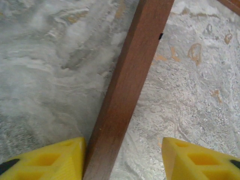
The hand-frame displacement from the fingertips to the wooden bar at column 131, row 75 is 0.4 centimetres right, 4.2 centimetres up and 1.4 centimetres forward.
